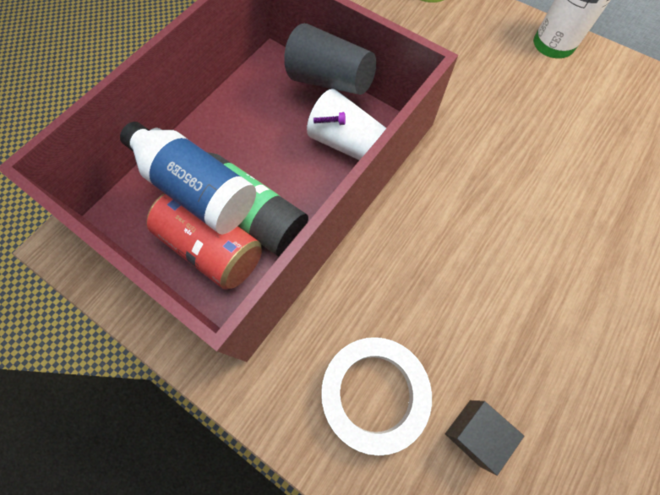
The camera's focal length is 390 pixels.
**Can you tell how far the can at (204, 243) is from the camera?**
41.2 centimetres

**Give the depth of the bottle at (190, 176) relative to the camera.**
38.0 centimetres

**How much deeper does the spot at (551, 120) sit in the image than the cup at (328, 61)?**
8.5 centimetres

